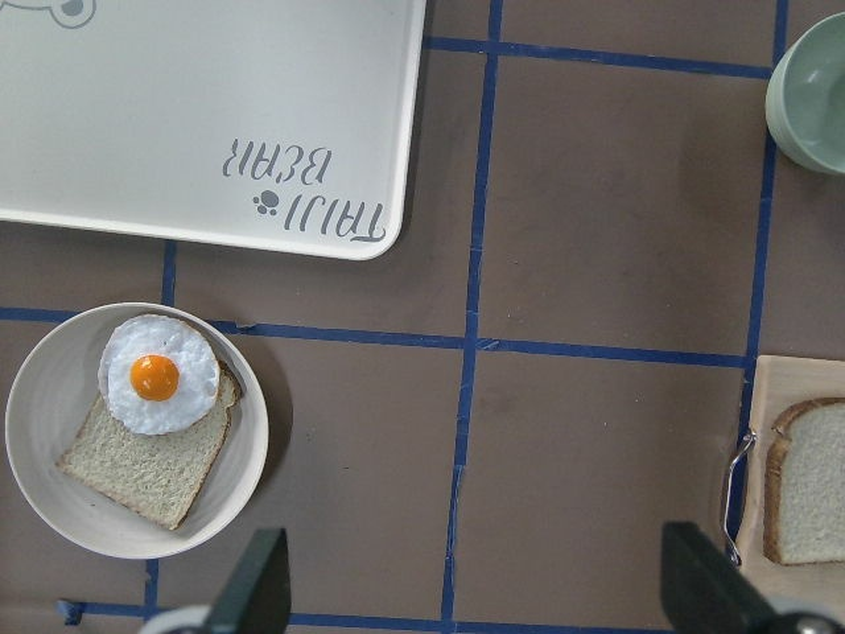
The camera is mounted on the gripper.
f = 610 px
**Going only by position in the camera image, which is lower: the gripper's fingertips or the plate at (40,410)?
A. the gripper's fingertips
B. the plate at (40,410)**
A

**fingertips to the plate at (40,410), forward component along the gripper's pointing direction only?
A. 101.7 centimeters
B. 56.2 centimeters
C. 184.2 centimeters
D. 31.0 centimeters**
D

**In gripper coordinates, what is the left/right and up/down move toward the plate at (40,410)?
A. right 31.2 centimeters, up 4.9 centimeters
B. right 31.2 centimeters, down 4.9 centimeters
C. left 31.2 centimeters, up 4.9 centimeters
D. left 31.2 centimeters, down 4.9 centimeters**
D

